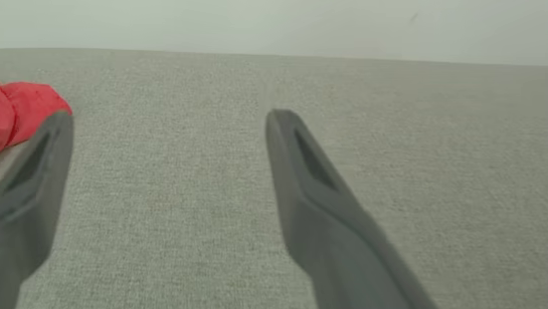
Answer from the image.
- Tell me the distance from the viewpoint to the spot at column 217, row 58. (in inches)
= 18.7
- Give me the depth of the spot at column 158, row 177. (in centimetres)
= 30.2
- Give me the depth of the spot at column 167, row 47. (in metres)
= 0.653
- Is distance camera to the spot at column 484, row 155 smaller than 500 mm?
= Yes
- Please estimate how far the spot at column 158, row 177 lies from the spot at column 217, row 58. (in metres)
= 0.207
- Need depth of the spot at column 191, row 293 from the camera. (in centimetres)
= 24.2
